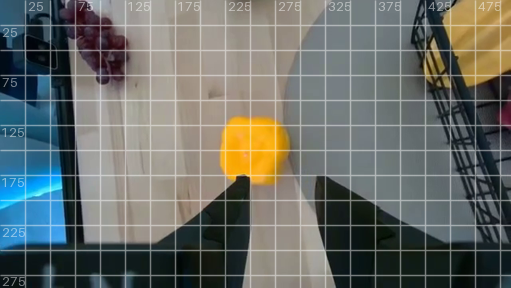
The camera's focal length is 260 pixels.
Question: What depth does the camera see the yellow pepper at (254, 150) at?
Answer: 227 millimetres.

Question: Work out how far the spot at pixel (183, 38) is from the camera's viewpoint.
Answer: 356 millimetres.

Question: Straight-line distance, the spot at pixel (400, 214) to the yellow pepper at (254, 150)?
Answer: 165 millimetres.

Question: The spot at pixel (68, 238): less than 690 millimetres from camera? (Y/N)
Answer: Y.

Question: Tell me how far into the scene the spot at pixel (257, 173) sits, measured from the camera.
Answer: 228 millimetres.

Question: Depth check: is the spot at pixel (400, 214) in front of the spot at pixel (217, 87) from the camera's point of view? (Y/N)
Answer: Y.

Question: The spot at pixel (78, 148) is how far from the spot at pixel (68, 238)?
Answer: 133 millimetres.

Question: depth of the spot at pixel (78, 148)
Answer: 390 millimetres.

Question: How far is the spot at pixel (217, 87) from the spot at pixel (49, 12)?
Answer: 333 millimetres.

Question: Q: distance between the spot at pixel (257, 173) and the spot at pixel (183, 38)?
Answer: 235 millimetres.

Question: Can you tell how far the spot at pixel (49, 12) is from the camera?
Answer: 420 millimetres.

